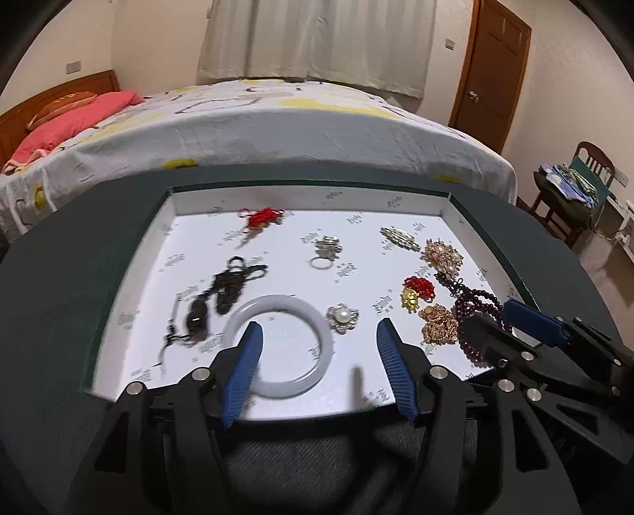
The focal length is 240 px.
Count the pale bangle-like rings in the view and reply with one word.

One

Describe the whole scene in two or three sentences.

A gripper with blue ridged finger pads reaches over a shallow white tray holding assorted jewellery, including a pale bangle, a ring, brooch-like pieces and dark red beads. The tray sits on a dark surface in a bedroom. Behind it are a bed with a patterned cover, light curtains, a brown door and a chair.

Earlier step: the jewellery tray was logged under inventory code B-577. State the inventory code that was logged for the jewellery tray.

The jewellery tray was logged under code B-577.

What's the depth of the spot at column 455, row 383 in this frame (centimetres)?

approximately 6.7 cm

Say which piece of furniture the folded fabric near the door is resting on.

A dark wooden chair.

